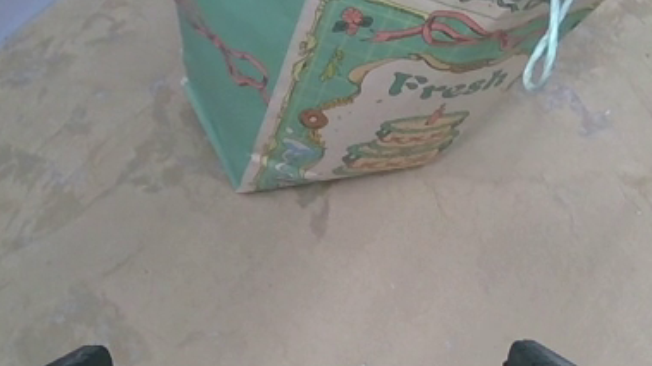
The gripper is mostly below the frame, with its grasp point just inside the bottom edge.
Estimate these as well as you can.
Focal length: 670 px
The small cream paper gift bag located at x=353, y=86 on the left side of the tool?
no
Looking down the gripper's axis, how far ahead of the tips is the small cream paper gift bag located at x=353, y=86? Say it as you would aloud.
twenty-six centimetres
